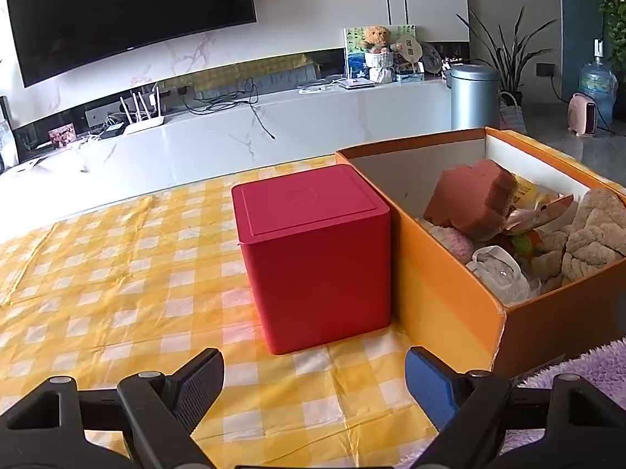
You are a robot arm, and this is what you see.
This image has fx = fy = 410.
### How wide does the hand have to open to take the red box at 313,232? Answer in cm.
~11 cm

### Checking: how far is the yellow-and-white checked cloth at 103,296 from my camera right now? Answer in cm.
~46 cm

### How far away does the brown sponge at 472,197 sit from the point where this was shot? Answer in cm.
~37 cm

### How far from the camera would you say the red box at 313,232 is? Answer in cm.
~30 cm

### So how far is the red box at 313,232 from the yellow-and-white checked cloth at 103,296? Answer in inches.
~12 in

